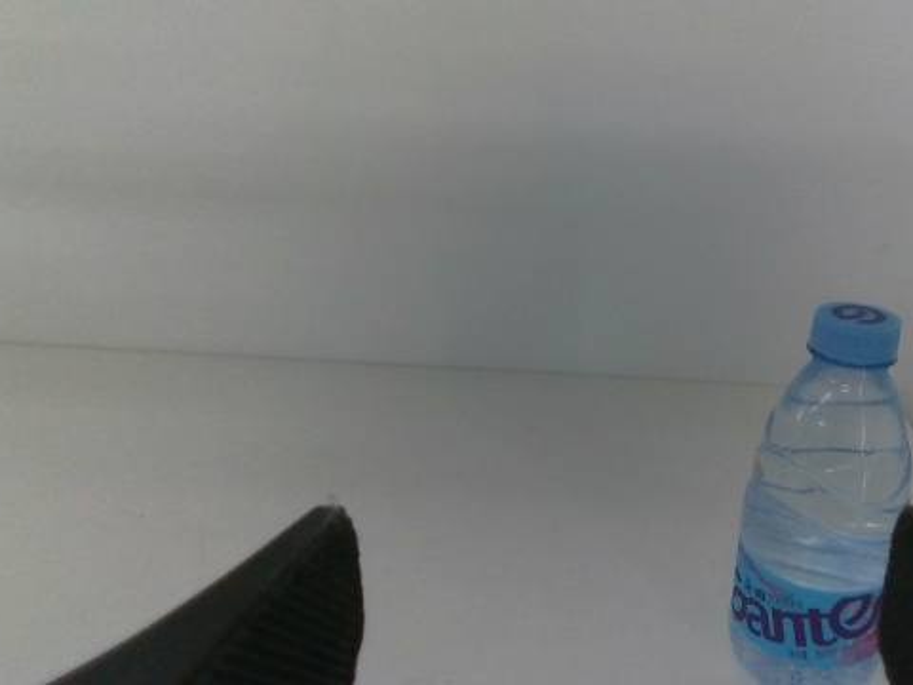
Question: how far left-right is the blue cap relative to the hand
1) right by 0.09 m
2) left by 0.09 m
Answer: 1) right by 0.09 m

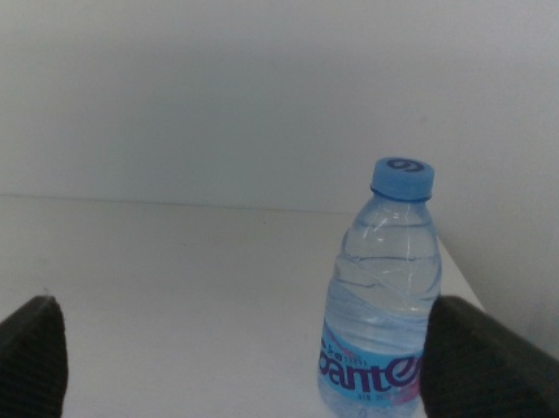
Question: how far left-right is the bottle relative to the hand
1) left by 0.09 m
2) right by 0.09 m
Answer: 2) right by 0.09 m

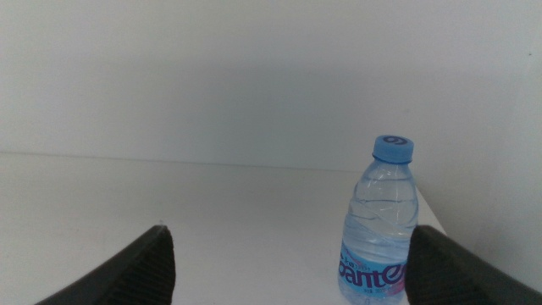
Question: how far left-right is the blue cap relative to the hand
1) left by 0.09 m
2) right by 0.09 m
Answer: 2) right by 0.09 m

